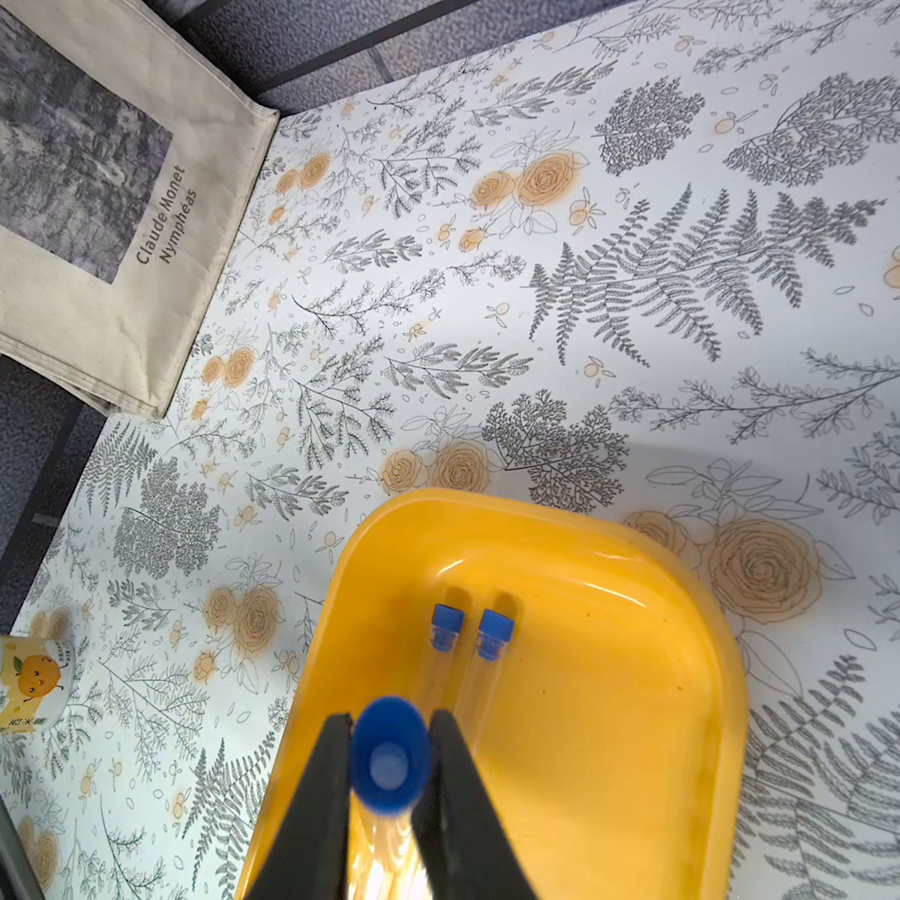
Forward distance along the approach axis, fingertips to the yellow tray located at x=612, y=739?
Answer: 7.7 cm
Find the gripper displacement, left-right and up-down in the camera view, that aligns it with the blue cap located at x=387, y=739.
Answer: 0.0 cm to the right, then 0.7 cm up
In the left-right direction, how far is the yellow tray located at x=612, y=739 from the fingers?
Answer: 9.5 cm to the right
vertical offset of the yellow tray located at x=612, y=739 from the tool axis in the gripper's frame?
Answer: 10.5 cm down
